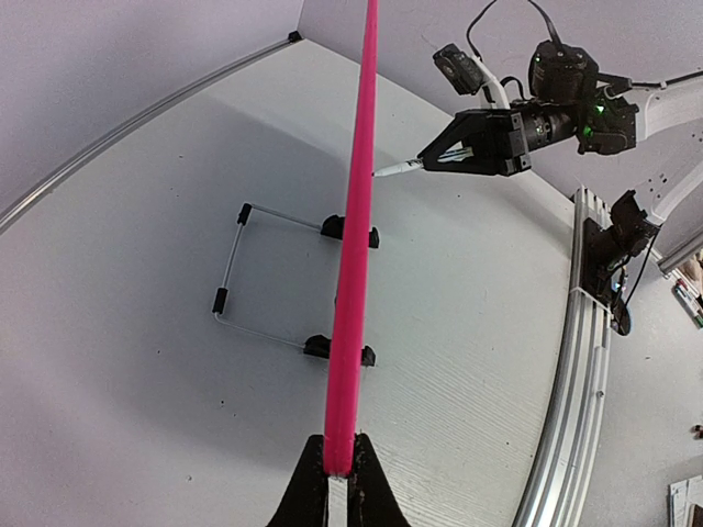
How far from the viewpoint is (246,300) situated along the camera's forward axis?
392 millimetres

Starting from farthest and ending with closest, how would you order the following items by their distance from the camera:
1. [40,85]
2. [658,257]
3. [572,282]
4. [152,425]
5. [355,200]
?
[658,257] → [572,282] → [40,85] → [152,425] → [355,200]

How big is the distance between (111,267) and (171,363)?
0.135 metres

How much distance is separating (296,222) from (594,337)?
48.8 cm

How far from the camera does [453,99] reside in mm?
720

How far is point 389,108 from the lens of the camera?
671 mm

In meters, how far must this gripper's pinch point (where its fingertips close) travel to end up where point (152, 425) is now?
0.290

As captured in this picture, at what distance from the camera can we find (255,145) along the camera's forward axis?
52.2 cm

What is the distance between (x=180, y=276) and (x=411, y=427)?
0.976ft

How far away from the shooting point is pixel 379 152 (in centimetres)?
58.5

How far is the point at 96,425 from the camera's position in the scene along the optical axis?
277mm

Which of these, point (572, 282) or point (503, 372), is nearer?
point (503, 372)

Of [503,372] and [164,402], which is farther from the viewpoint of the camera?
[503,372]

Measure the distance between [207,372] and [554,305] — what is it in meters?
0.495

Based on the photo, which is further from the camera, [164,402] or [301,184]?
[301,184]

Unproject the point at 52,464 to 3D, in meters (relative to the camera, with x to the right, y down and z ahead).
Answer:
(-0.273, 0.196, 0.240)

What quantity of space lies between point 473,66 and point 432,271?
261mm

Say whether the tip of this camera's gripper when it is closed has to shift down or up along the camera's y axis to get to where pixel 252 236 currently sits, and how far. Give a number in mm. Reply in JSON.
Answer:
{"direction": "up", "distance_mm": 76}

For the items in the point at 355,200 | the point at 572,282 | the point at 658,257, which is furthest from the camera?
the point at 658,257

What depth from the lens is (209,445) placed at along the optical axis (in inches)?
11.91

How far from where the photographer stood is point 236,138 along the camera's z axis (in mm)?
520

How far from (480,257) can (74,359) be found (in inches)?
20.90

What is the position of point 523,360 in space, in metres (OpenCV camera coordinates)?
(0.241, 0.138, 0.445)

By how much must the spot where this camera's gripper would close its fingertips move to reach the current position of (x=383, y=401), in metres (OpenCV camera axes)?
(0.043, 0.099, 0.277)

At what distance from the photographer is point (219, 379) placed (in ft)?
1.114

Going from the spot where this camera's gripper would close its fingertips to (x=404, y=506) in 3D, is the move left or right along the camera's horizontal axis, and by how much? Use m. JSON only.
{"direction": "right", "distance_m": 0.062}

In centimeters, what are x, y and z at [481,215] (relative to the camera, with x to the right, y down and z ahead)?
(22.5, -6.6, 57.2)
